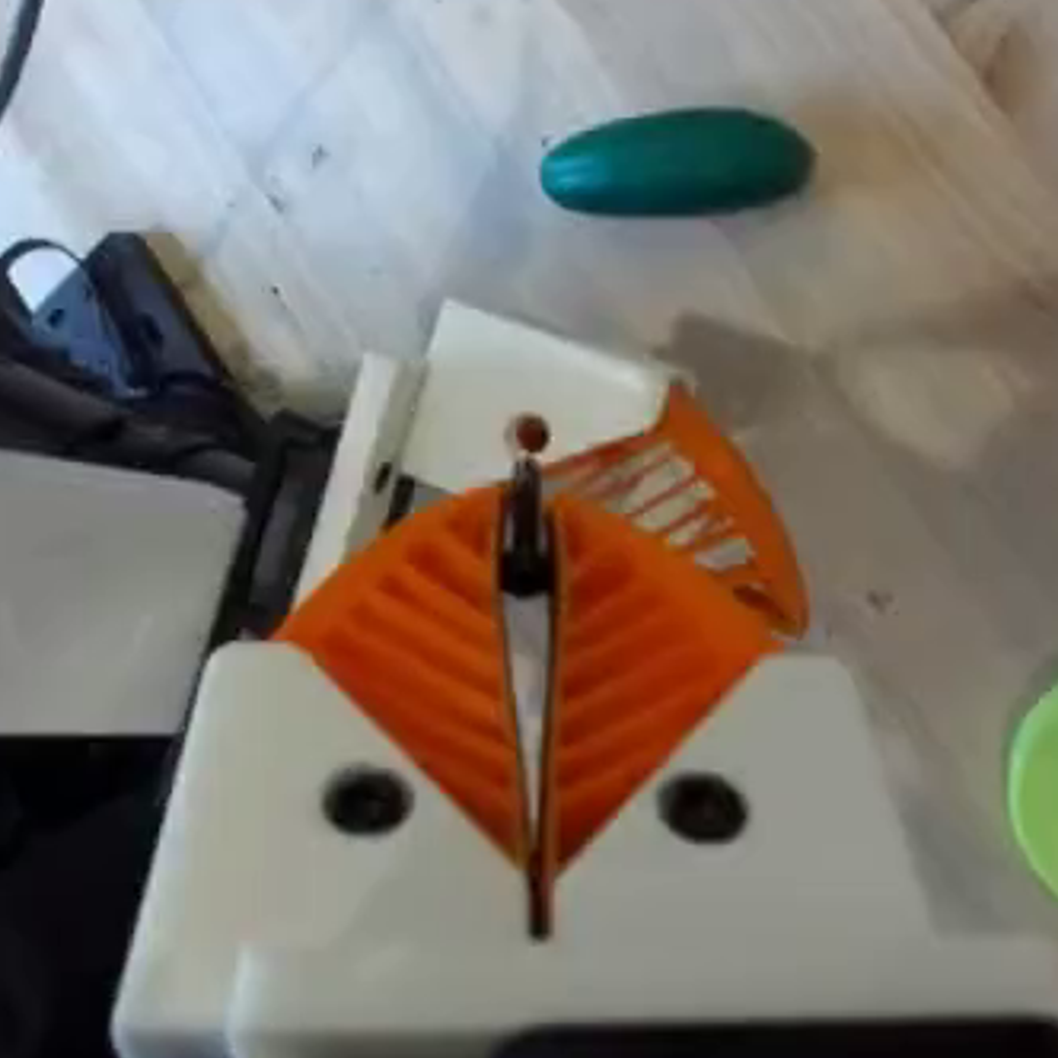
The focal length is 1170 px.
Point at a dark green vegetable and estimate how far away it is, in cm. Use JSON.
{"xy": [699, 160], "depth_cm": 37.7}
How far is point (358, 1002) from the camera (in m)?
0.09
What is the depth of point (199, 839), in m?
0.11
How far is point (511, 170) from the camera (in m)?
0.43
